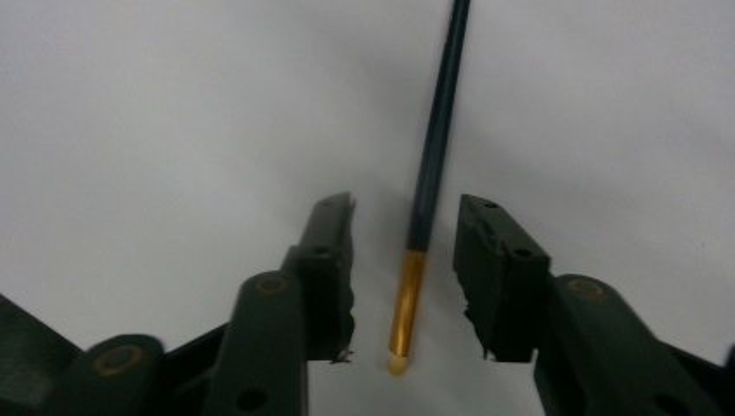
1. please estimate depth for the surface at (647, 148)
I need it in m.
0.134 metres
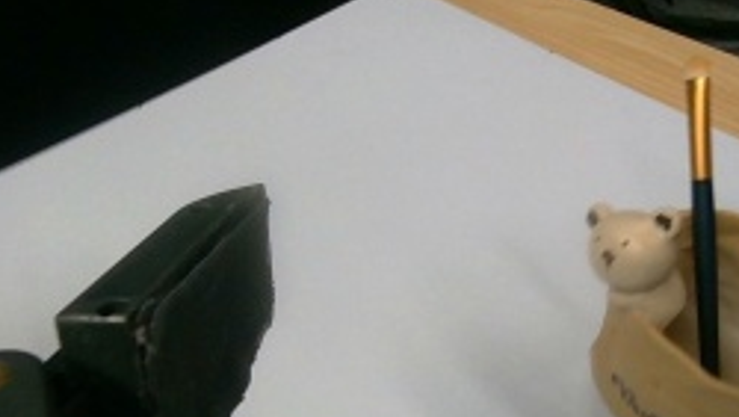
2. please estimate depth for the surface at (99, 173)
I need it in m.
0.473 metres
